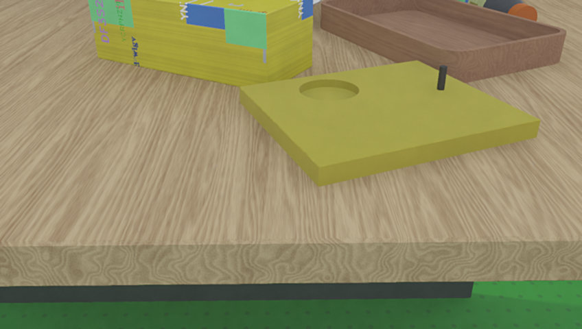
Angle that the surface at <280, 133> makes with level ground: 89°
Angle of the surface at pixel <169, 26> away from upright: 0°
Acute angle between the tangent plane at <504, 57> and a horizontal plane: 90°
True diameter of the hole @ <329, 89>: 48 mm
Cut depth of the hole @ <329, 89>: 7 mm
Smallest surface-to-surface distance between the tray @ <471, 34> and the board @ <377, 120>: 6 mm
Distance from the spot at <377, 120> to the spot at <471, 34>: 292 mm
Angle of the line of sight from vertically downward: 62°
